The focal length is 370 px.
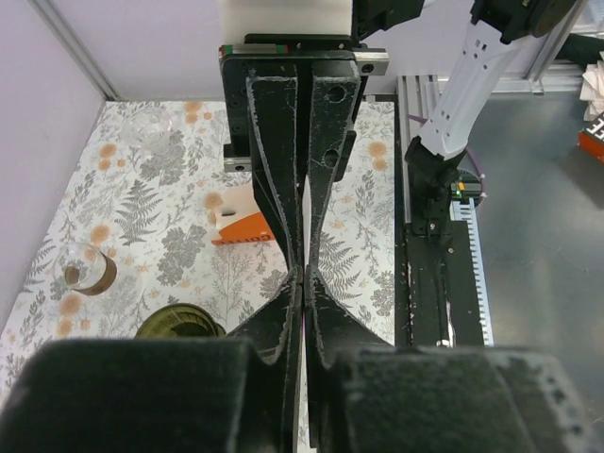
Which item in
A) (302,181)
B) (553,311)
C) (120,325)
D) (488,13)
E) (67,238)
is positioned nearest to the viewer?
(302,181)

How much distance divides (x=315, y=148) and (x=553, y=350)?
0.590 metres

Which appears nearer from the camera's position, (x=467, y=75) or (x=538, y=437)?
(x=538, y=437)

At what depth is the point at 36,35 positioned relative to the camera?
2.428 feet

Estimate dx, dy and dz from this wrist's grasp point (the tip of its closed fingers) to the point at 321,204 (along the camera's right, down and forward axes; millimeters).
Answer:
(9, -32, 45)

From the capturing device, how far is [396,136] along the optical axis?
0.788 metres

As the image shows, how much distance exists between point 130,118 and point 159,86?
113 millimetres

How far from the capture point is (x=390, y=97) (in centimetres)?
85.5

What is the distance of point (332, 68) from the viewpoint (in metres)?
0.160

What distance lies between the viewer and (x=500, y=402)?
0.099 ft

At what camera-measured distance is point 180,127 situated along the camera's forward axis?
0.855m

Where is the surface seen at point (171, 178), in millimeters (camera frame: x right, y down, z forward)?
(-293, -105, 792)

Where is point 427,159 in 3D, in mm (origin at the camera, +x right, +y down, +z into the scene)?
(191, -108, 591)

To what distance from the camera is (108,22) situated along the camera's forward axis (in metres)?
0.774

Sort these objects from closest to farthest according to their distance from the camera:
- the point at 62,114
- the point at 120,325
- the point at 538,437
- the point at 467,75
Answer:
the point at 538,437 < the point at 467,75 < the point at 120,325 < the point at 62,114

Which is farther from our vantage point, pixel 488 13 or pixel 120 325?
pixel 120 325

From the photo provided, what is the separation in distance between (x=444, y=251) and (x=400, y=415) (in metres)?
0.671

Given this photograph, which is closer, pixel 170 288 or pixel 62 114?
pixel 170 288

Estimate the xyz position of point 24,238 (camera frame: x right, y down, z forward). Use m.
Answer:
(-0.558, 0.021, 0.719)

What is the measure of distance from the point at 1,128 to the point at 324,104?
0.770 meters

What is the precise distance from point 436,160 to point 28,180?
77.0 cm

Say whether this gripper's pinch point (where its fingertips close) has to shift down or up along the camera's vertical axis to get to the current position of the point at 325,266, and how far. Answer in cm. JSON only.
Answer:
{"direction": "down", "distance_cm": 5.1}

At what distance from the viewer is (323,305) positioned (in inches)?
4.04

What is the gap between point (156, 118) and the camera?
0.875 m

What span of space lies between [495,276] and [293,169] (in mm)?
567

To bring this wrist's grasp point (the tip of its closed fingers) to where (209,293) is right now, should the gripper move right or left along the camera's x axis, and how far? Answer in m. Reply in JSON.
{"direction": "left", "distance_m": 0.176}

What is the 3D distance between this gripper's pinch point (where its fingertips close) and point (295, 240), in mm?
50
